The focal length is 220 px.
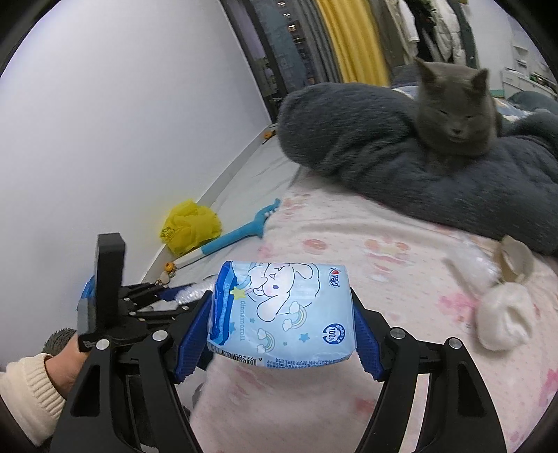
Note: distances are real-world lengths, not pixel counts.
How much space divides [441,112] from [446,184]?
88 mm

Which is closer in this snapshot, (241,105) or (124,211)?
(124,211)

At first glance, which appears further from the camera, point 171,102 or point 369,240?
point 171,102

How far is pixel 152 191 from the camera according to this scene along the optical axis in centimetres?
99.2

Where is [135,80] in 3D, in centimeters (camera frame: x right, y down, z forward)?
(-79.0, -85.6, 74.6)

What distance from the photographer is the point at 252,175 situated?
1.503 meters

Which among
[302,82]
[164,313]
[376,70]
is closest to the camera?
[164,313]

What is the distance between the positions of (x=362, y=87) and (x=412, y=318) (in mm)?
280

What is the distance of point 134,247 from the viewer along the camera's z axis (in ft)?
2.956

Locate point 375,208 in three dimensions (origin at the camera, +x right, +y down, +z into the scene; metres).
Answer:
(0.123, -0.034, 0.250)

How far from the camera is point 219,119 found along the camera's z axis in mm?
1442

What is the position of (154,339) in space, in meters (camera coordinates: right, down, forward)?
(-0.049, 0.041, 0.067)

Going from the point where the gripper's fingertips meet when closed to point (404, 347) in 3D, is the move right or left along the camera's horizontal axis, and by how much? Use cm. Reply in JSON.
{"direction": "right", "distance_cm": 4.6}

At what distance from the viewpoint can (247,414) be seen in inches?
5.20

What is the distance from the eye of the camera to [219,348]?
0.279 ft

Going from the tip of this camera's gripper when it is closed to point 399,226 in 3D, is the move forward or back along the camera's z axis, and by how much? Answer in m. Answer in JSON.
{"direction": "forward", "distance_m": 0.084}

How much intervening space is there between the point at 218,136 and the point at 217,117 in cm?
15.7

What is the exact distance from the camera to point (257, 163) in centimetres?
165.4

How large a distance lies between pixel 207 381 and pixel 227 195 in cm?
133.8

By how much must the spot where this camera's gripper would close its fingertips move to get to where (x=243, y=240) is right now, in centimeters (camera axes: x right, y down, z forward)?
(-16.4, -1.2, 88.6)

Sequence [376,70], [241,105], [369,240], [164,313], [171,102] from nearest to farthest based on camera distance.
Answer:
1. [164,313]
2. [369,240]
3. [171,102]
4. [376,70]
5. [241,105]

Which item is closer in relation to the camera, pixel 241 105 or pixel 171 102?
pixel 171 102

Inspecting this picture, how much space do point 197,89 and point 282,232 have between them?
58.66 inches

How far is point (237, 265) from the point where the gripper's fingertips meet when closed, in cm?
3.3

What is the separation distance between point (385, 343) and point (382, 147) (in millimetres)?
248

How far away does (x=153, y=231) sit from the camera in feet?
3.301

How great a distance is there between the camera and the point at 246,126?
69.61 inches
